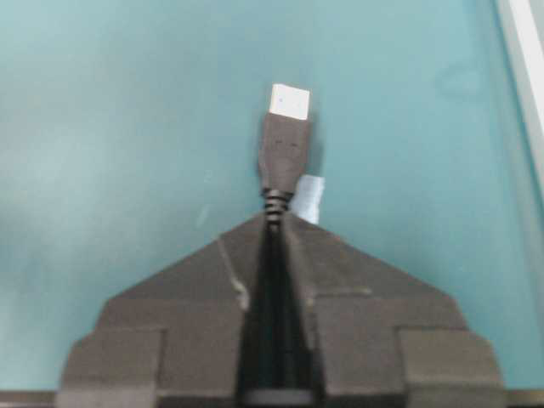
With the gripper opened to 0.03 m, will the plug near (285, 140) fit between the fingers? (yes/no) Yes.
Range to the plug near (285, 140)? ~0.165 m.
